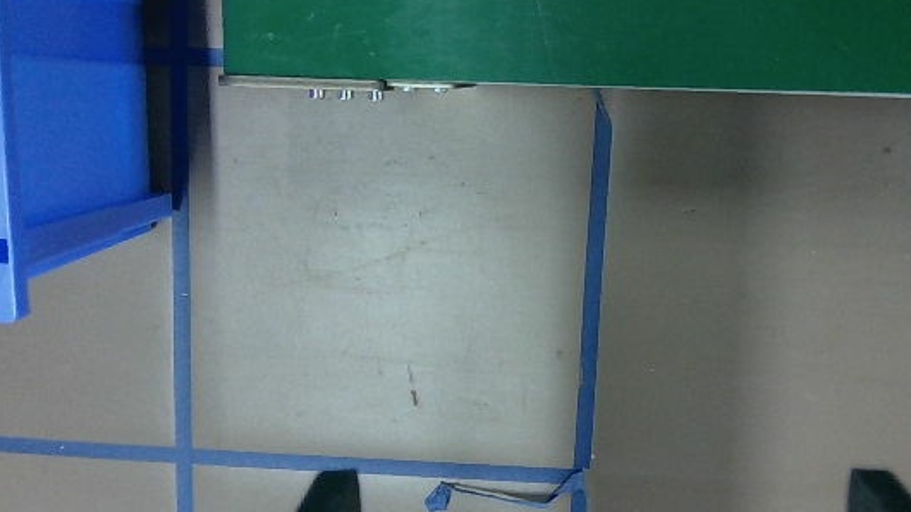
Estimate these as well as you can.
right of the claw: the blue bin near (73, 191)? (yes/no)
No.
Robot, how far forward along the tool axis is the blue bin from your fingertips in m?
0.221 meters forward.
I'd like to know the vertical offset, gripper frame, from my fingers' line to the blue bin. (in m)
0.036 meters up.
